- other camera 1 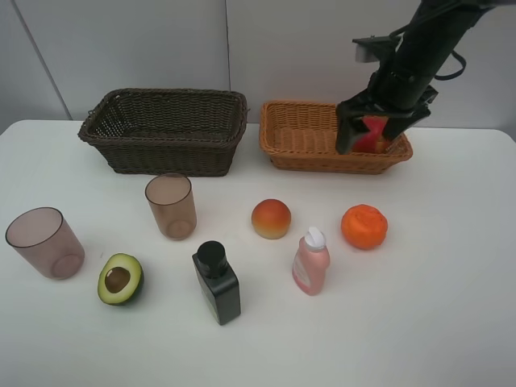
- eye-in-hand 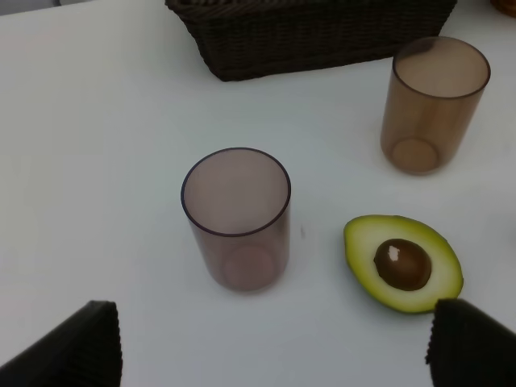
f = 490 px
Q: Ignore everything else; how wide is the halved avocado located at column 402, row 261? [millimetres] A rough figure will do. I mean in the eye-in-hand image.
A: Around 76 millimeters
